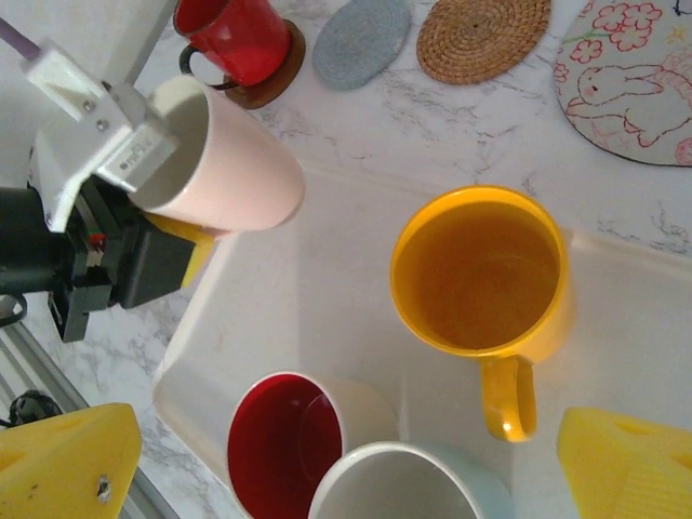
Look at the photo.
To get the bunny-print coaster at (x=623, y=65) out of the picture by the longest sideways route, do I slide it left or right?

left

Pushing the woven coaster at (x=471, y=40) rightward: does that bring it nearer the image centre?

no

